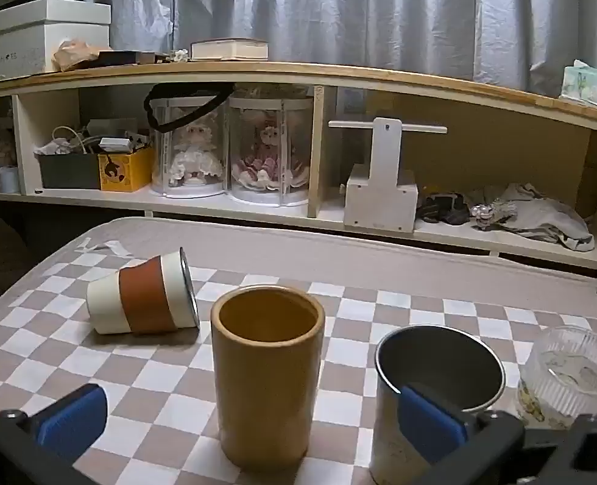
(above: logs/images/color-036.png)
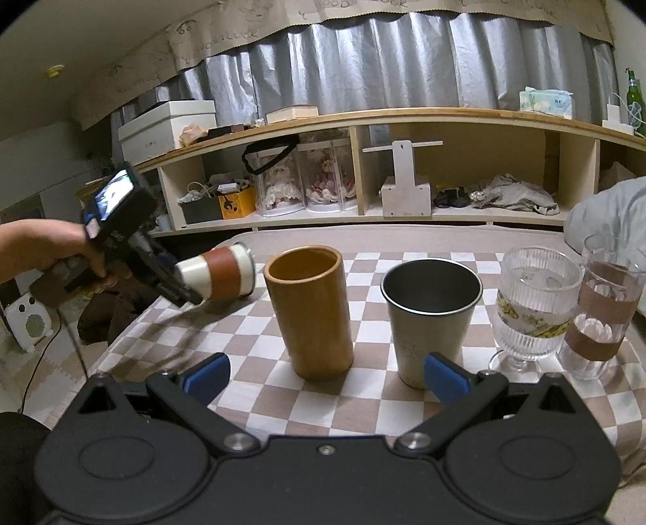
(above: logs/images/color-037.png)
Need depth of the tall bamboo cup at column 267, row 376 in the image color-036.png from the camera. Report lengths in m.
It's roughly 0.261 m from the lens.
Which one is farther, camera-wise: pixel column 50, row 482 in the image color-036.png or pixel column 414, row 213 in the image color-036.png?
Pixel column 414, row 213 in the image color-036.png is deeper.
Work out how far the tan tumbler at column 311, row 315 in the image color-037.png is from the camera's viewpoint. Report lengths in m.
0.256 m.
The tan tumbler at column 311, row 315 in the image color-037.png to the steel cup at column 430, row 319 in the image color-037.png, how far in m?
About 0.101 m, straight-line.
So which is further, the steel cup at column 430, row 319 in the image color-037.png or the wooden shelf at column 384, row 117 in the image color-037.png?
Looks like the wooden shelf.
